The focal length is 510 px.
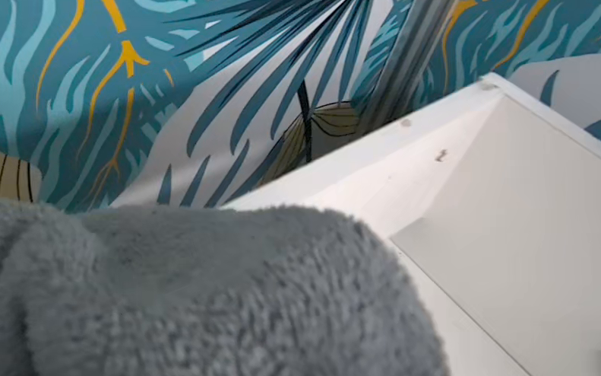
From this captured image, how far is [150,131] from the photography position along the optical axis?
493 mm

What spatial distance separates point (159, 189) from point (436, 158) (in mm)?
369

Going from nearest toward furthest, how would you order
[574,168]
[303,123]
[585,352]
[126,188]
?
[574,168]
[585,352]
[126,188]
[303,123]

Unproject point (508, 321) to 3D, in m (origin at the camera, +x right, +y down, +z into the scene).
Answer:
(0.103, 0.066, 0.310)

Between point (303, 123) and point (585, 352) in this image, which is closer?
point (585, 352)

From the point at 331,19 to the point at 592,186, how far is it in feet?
1.26

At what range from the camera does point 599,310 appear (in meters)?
0.28

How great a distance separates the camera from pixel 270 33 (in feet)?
1.74

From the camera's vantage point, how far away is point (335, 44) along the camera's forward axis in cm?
62.6

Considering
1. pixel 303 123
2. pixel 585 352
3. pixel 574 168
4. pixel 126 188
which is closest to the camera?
pixel 574 168

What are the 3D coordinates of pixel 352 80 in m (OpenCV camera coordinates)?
(0.059, -0.132, 0.704)

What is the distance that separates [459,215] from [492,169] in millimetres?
33

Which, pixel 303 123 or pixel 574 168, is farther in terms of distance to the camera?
pixel 303 123

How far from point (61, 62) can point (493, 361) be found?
0.34 metres

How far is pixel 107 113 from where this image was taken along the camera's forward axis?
0.44 metres

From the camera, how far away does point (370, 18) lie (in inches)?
25.23

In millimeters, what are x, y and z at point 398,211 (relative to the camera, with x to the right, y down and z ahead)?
(46, 11, 285)

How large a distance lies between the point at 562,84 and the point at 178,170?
0.42 m

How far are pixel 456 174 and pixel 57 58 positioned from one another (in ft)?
0.95

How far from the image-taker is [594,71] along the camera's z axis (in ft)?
1.99

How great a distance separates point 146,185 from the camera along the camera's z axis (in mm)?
544

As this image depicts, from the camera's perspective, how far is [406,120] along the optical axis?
24.3 cm
